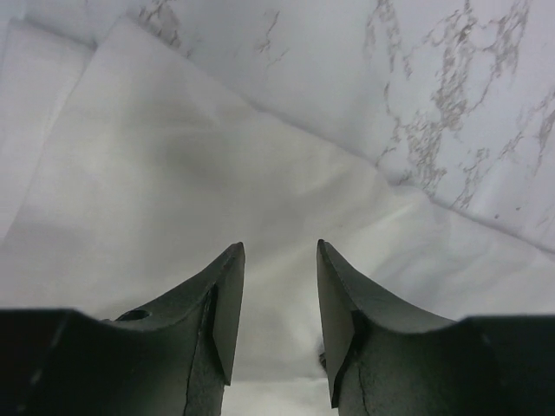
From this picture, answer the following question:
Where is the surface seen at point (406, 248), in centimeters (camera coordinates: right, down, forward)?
(8.2, 2.6, 22.5)

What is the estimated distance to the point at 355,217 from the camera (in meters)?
0.20

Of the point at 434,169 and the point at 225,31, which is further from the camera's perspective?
the point at 434,169

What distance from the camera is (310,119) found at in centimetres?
16.9

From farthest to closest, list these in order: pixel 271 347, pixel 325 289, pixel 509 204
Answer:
pixel 509 204 > pixel 271 347 > pixel 325 289

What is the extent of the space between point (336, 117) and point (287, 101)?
29mm

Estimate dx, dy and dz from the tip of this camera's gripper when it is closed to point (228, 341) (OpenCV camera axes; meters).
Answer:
(-0.015, 0.022, -0.045)

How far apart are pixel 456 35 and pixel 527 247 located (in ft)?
0.63

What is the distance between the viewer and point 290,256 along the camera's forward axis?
0.19m

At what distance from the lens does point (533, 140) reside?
23.9 centimetres

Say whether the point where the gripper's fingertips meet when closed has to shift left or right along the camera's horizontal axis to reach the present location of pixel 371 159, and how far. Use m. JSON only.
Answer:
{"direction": "right", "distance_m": 0.052}

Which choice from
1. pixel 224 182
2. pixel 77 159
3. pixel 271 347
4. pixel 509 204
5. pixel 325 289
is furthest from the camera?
pixel 509 204

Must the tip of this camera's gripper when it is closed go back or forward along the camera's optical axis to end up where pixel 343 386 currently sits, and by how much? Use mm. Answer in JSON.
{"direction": "back", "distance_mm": 65}

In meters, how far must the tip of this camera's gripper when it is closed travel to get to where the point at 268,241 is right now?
0.03

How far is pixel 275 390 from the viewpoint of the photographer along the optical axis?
223 millimetres

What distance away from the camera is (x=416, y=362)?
4.6 cm

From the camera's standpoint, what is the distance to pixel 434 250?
23.7 centimetres

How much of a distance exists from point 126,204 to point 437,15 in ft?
0.60

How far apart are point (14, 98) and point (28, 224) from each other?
4.9cm

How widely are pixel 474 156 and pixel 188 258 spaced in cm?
19.0

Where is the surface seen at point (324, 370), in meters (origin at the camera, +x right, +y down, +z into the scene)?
(0.029, 0.112, 0.235)

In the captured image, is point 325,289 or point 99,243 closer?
point 325,289

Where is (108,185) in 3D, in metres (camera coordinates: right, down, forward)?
(-0.074, -0.010, 0.143)

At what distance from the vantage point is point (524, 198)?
25.7cm

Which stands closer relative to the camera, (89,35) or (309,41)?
(89,35)

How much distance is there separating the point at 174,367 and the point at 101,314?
0.12 meters

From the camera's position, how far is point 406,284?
23.8 centimetres
